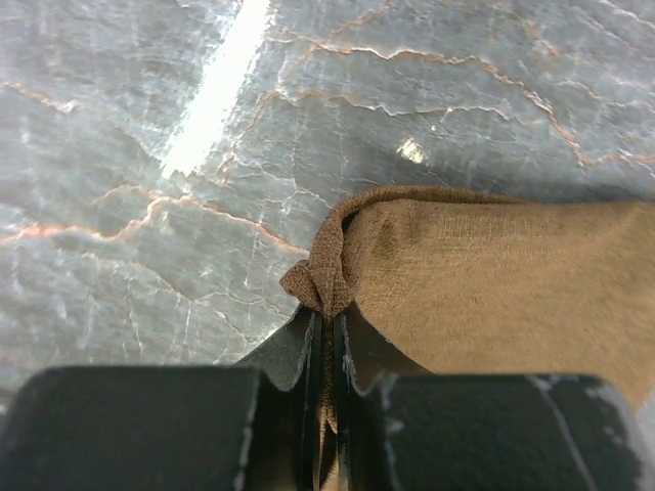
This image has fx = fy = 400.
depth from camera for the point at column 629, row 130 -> The camera is 17.1 centimetres from the point at column 629, row 130.
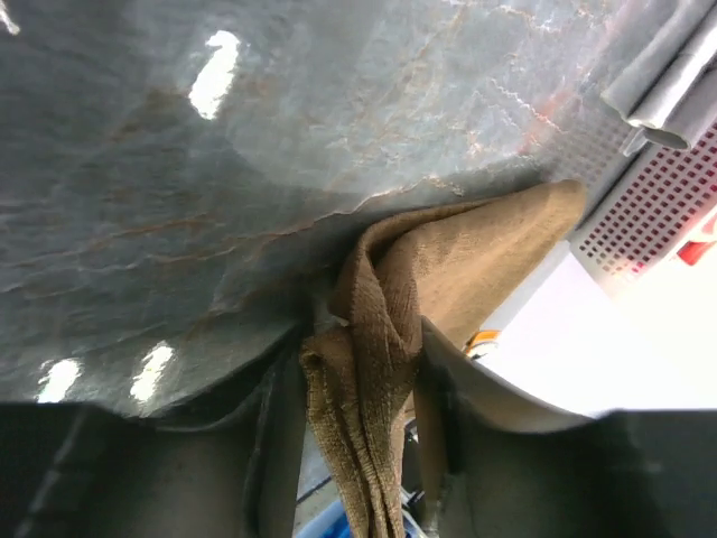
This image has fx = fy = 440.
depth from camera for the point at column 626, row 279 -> The camera is 56.5 centimetres from the point at column 626, row 279.
